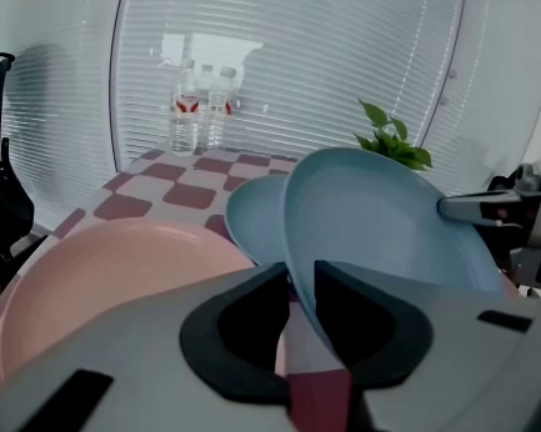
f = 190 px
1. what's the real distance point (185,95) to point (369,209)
~427 mm.
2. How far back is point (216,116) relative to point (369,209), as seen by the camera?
~246 mm.
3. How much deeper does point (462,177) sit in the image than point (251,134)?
~119 mm.
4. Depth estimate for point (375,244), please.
~152 mm.
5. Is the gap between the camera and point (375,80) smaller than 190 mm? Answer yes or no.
No.
